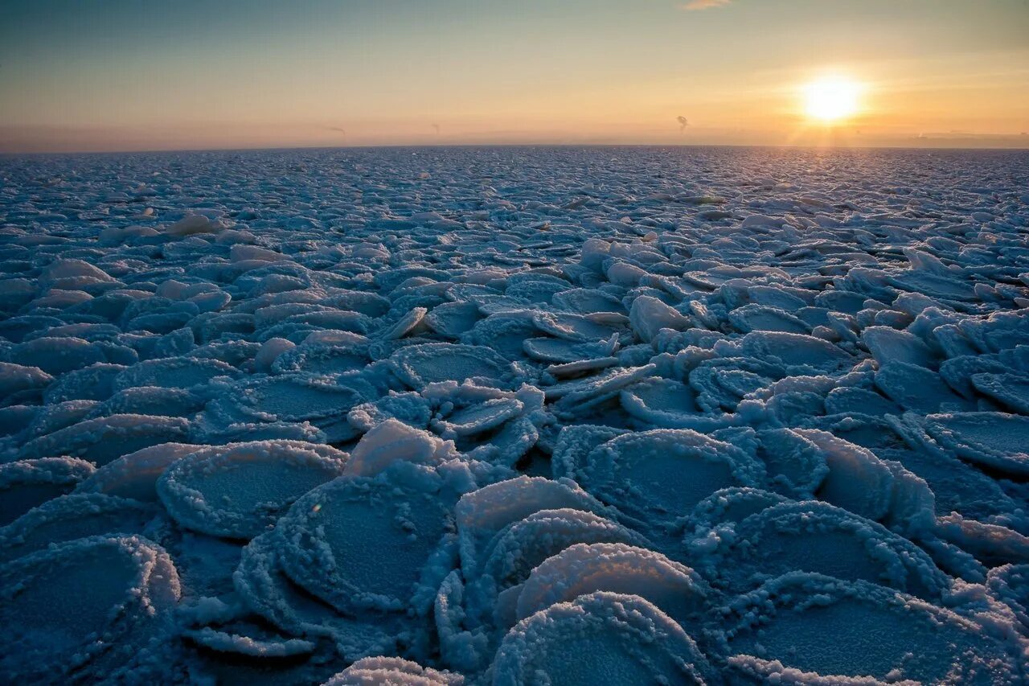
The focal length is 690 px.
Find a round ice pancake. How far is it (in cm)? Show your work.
Position in the image: (824, 550)
Endpoints: (721, 546), (948, 579)
Span in pixels = sqrt((948 - 721)^2 + (579 - 546)^2) = 229 px
True span: about 47.0 cm
Distance from the camera = focal length * true span / span in pixels = 690 * 47.0 / 229 = 141.6 cm
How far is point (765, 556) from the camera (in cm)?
143.0
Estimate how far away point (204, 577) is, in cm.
137.4
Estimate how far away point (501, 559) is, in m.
1.346
